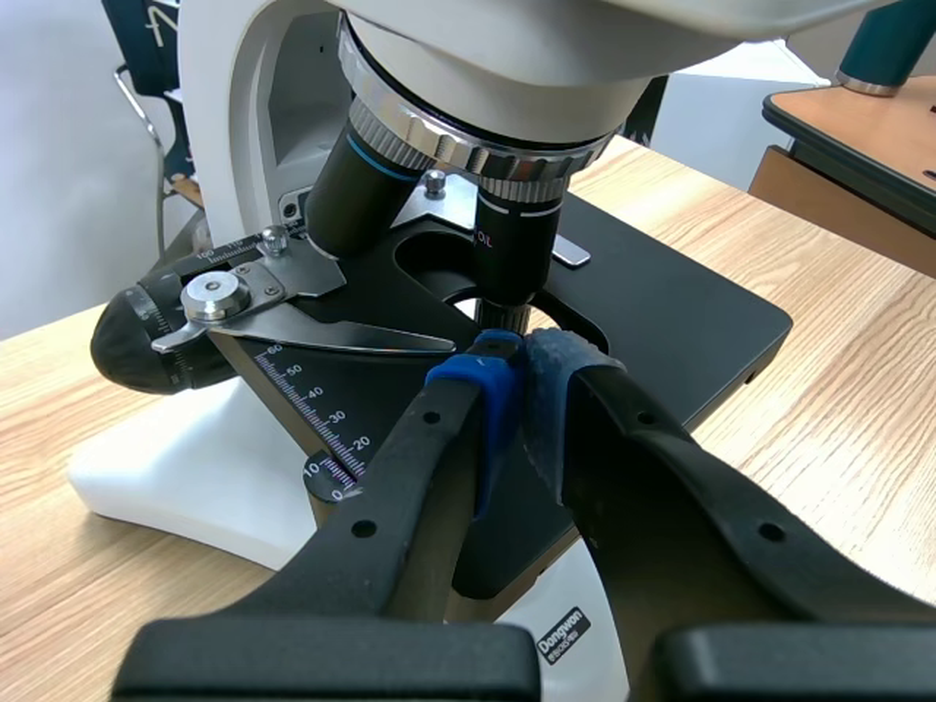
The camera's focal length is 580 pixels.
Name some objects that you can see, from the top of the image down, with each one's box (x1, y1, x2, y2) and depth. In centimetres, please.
- white microscope: [70, 0, 870, 701]; 14.1 cm
- black chair: [102, 0, 202, 257]; 106.0 cm
- dark green cup: [837, 0, 936, 97]; 87.8 cm

